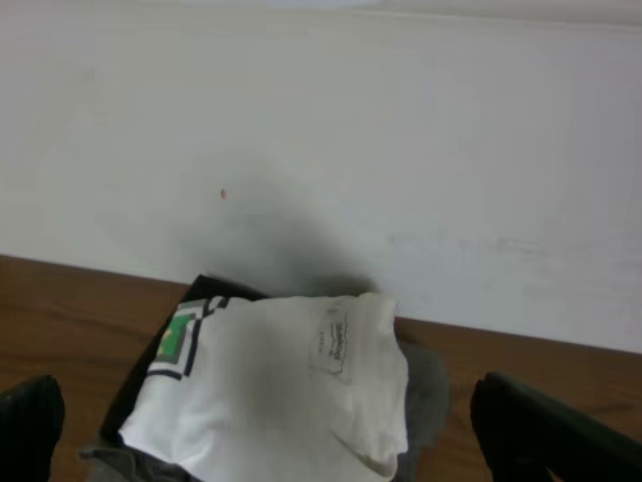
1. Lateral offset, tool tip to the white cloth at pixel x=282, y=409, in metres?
Right 0.010 metres
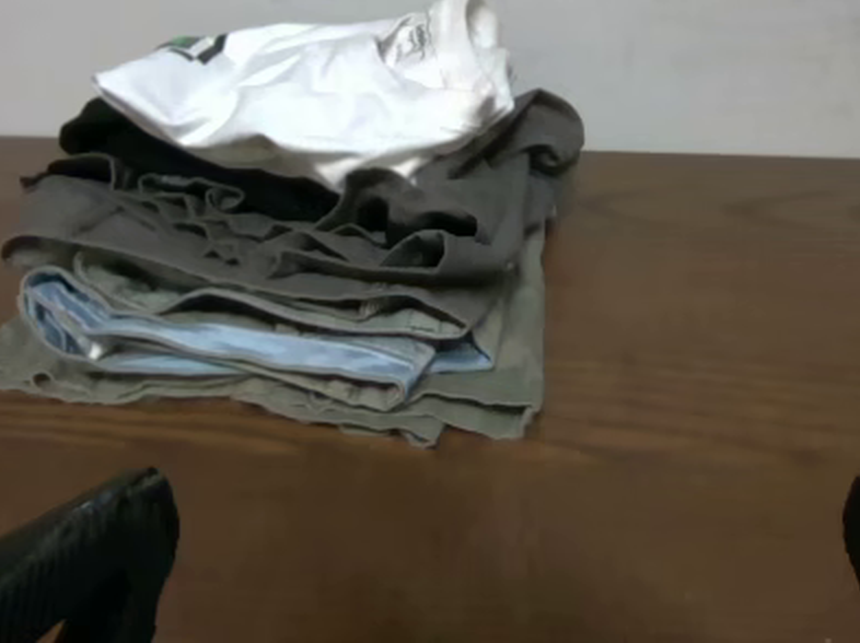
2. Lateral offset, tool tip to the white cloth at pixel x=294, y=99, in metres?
Left 0.116 metres
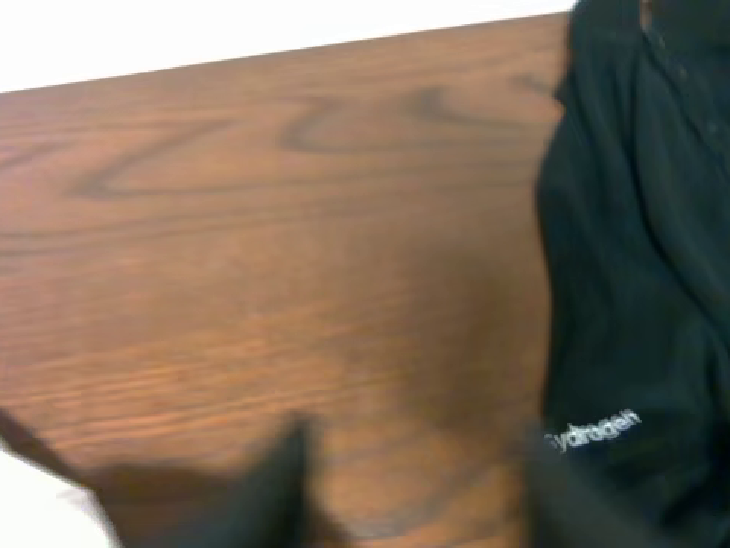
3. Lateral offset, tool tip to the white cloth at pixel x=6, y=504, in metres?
Left 0.195 metres
